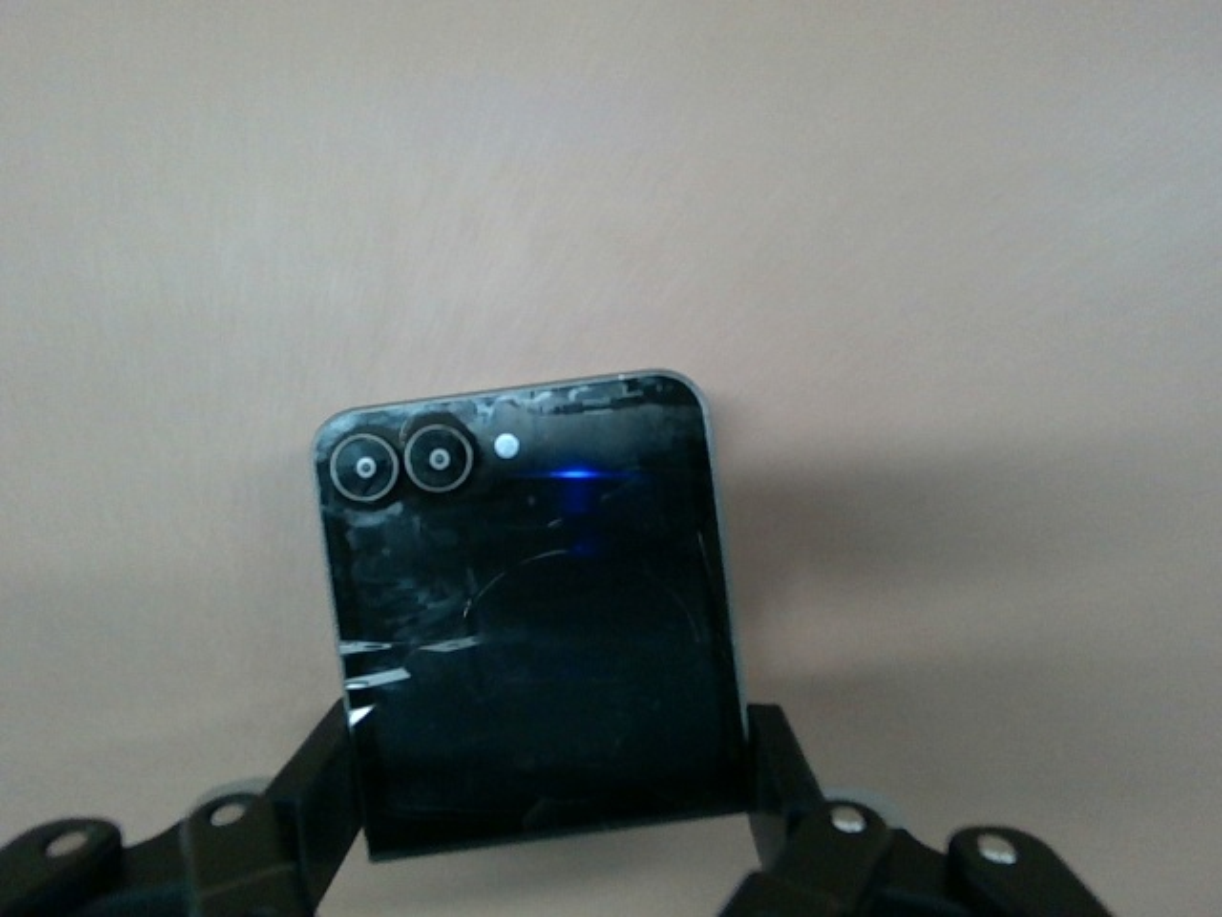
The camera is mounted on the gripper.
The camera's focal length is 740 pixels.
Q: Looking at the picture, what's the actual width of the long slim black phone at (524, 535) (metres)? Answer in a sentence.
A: The width across the long slim black phone at (524, 535) works out to 0.068 m.
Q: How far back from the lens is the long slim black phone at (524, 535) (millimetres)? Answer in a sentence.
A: In camera coordinates, the long slim black phone at (524, 535) has a depth of 129 mm.
